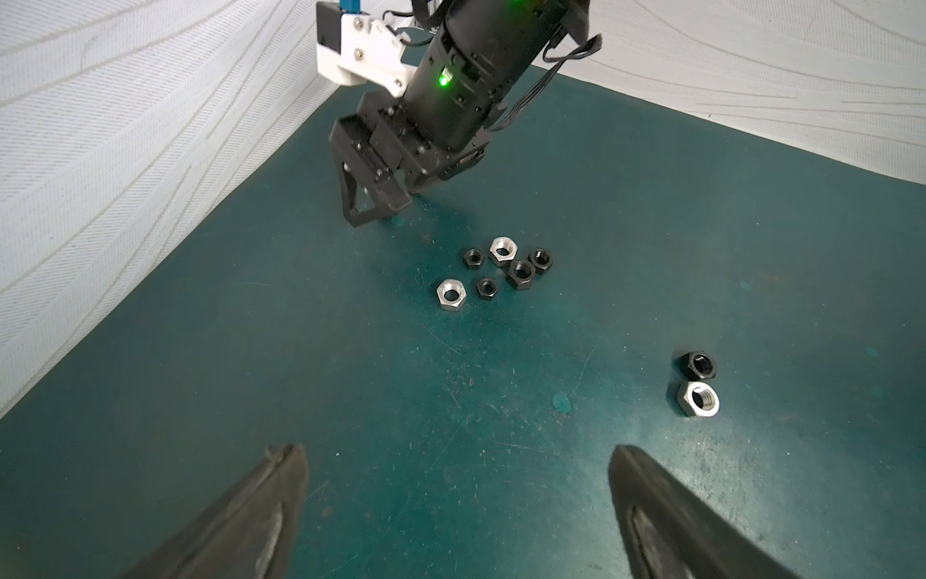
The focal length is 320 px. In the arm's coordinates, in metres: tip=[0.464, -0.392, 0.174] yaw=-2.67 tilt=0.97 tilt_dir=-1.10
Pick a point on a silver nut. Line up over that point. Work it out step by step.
Silver nut: pixel (503, 248)
Spot straight below the gripper: (457, 467)
Error right in the image: about 0.044 m
Error up in the image: about 0.172 m
Image right, in the arm's axes = (cos(yaw), sin(yaw)) = (cos(-2.67), sin(-2.67)) = (-0.891, -0.454)
Image up, in the arm's axes = (-sin(yaw), cos(yaw)) = (0.454, -0.891)
Move = error right * image right + error up * image up = 0.044 * (-0.891, -0.454) + 0.172 * (0.454, -0.891) = (0.039, -0.173) m
New position = tip + move = (0.464, -0.392) + (0.039, -0.173) = (0.503, -0.565) m
Length of the move = sqrt(0.039^2 + (-0.173)^2) = 0.177 m
Lined up before moving (within 0.02 m)? 0.177 >= 0.02, so no
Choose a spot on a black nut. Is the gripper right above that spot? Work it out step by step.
Black nut: pixel (522, 272)
Spot straight below the gripper: (457, 467)
Error right in the image: about 0.060 m
Error up in the image: about 0.148 m
Image right, in the arm's axes = (cos(yaw), sin(yaw)) = (cos(-2.67), sin(-2.67)) = (-0.891, -0.454)
Image up, in the arm's axes = (-sin(yaw), cos(yaw)) = (0.454, -0.891)
Move = error right * image right + error up * image up = 0.060 * (-0.891, -0.454) + 0.148 * (0.454, -0.891) = (0.014, -0.159) m
New position = tip + move = (0.464, -0.392) + (0.014, -0.159) = (0.478, -0.551) m
Length of the move = sqrt(0.014^2 + (-0.159)^2) = 0.160 m
Lined up (within 0.02 m)? 0.160 >= 0.02, so no
